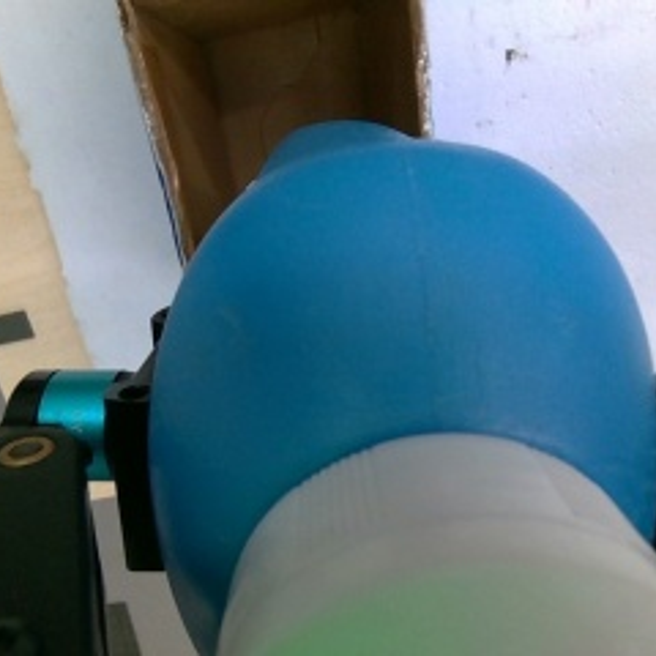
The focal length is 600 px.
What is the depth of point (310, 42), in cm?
35.0
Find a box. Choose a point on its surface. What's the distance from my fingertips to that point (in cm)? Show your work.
Where the fingertips would meet: pixel (373, 367), depth ≈ 11.4 cm
Box: pixel (252, 66), depth ≈ 35.3 cm
Ahead = object depth − fingertip depth = 35.3 − 11.4 = 23.9 cm
Right of the fingertips ≈ -5.1 cm
Down from the fingertips ≈ -16.3 cm
Distance = √(ahead² + right² + down²) = √(23.9² + (-5.1)² + (-16.3)²) = 29.4 cm
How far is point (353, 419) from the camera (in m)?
0.071
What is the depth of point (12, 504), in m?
0.071
